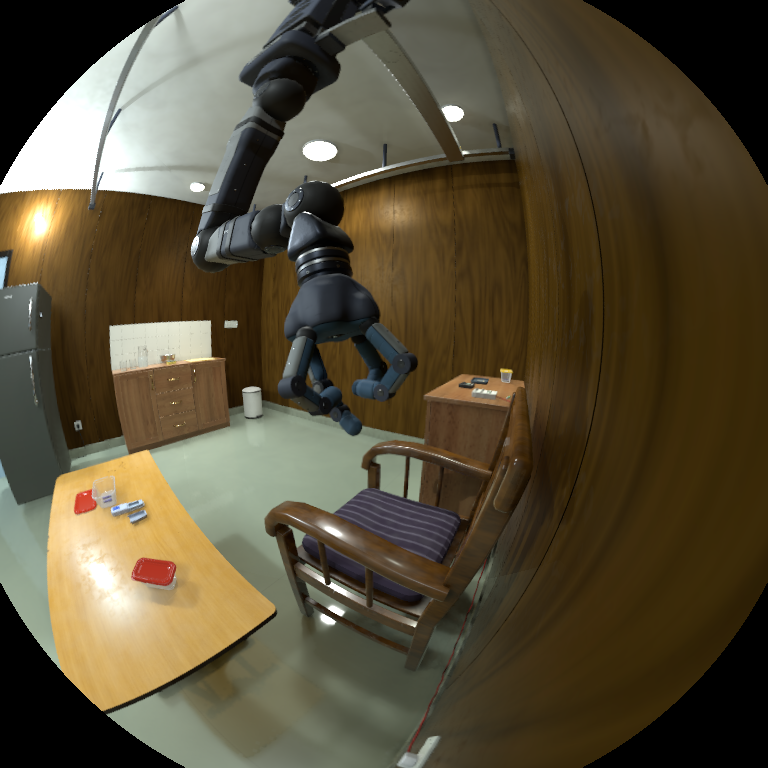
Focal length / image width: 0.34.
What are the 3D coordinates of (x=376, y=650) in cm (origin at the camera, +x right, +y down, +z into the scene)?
(-2.7, 94.2, 57.4)

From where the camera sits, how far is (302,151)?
155.9 cm

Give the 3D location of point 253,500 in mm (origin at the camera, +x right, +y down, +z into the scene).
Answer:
(-850, 759, 1433)

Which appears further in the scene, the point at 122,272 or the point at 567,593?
the point at 122,272

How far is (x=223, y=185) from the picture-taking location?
0.293 metres

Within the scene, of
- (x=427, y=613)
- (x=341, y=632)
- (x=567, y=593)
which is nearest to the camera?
(x=567, y=593)

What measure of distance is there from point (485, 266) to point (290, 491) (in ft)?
7.398

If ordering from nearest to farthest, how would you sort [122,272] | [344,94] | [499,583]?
[499,583], [344,94], [122,272]

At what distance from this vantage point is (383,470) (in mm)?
1971

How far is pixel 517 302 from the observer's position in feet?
5.892

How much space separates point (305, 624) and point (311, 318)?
1.099 m

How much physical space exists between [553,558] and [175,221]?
3.692 m

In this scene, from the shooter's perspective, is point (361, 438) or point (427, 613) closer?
point (427, 613)

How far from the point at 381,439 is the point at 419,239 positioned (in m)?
1.965

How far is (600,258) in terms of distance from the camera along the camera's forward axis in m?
0.162

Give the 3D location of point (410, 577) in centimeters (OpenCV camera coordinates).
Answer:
(4.9, 36.1, 39.1)

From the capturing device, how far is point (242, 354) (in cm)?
313.1

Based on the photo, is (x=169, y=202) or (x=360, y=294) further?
(x=169, y=202)

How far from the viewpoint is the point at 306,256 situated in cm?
22.9

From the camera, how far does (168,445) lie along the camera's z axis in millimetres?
1958

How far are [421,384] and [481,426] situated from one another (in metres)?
1.291

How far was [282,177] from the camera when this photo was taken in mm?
1962

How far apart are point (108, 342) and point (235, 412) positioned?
1924 millimetres
